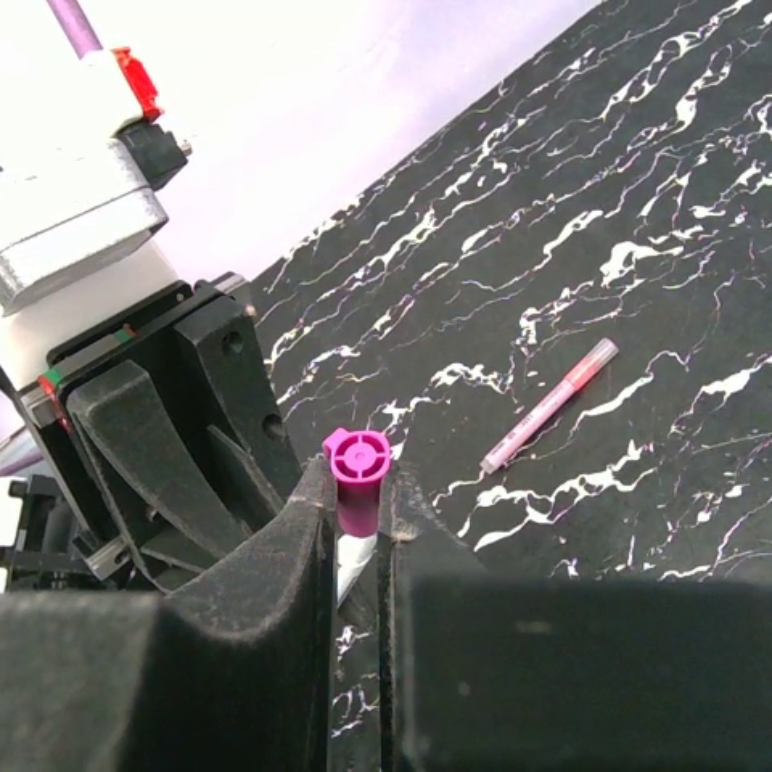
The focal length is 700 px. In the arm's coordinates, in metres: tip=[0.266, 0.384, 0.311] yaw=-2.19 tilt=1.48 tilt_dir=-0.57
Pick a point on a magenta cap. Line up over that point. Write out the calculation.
Magenta cap: pixel (356, 449)
Where the gripper would land: (647, 698)
Offset right in the picture ≈ 0.007 m, after correcting for the viewing angle (in raw pixels, the point is left of the landing spot)
Offset up in the picture ≈ -0.003 m
Picture right, in the arm's axes = (cos(yaw), sin(yaw)) = (cos(-2.19), sin(-2.19)) = (-0.580, -0.814)
Picture up, in the arm's axes = (-sin(yaw), cos(yaw)) = (0.814, -0.580)
Move = offset right · picture right + offset up · picture up = 0.007 · (-0.580, -0.814) + (-0.003) · (0.814, -0.580) = (-0.007, -0.004) m
New position = tip + move = (0.266, 0.384) + (-0.007, -0.004) = (0.259, 0.380) m
Length of the move = √((-0.007)² + (-0.004)²) = 0.008 m
Lined up already (within 0.02 m)? 0.008 < 0.02, so yes
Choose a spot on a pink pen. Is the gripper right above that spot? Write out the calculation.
Pink pen: pixel (607, 349)
Where the gripper would land: (647, 698)
Offset right in the picture ≈ 0.020 m, after correcting for the viewing angle (in raw pixels, the point is left of the landing spot)
Offset up in the picture ≈ 0.211 m
Picture right, in the arm's axes = (cos(yaw), sin(yaw)) = (cos(-2.19), sin(-2.19)) = (-0.580, -0.814)
Picture up, in the arm's axes = (-sin(yaw), cos(yaw)) = (0.814, -0.580)
Move = offset right · picture right + offset up · picture up = 0.020 · (-0.580, -0.814) + 0.211 · (0.814, -0.580) = (0.160, -0.139) m
New position = tip + move = (0.266, 0.384) + (0.160, -0.139) = (0.426, 0.245) m
Length of the move = √(0.160² + (-0.139)²) = 0.212 m
Lined up (within 0.02 m)? 0.212 ≥ 0.02, so no
